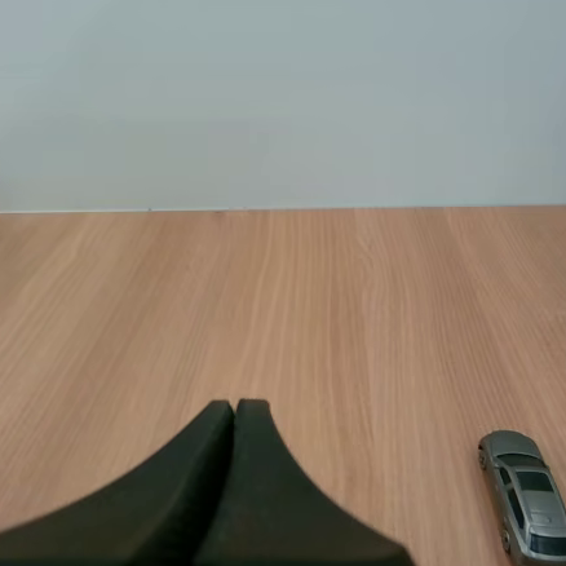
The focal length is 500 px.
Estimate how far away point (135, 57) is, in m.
0.414
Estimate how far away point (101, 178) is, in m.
0.481
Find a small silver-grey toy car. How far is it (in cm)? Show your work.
Location: (539, 538)
Edge pixels: (500, 513), (559, 493)
Size in pixels = √((559 − 500)² + (513 − 493)²) = 62 px
True size ≈ 2.6 cm
Distance = focal length × true size ÷ size in pixels = 500 × 2.6 ÷ 62 = 21.0 cm
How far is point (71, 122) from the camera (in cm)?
45.0
